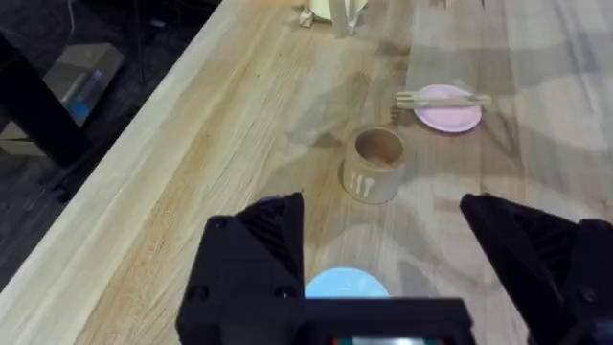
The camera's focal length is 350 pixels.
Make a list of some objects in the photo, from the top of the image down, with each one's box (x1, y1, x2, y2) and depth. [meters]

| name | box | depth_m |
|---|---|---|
| pink plate | [415, 84, 482, 133] | 0.412 |
| wooden tongs | [396, 91, 491, 109] | 0.420 |
| wooden cup | [343, 126, 407, 204] | 0.353 |
| light blue plate | [305, 267, 390, 298] | 0.300 |

